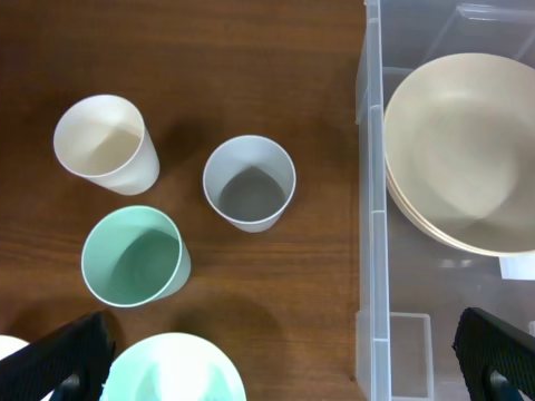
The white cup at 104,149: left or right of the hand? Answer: left
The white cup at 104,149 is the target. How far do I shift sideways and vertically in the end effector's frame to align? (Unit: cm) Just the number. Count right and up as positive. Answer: [-18.2, -3.9]
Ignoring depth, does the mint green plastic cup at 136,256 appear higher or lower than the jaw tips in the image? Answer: Higher.
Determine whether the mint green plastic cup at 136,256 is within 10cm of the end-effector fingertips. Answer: No.
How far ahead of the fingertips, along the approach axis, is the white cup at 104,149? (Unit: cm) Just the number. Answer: 27.2
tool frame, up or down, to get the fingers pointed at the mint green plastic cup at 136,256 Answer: down
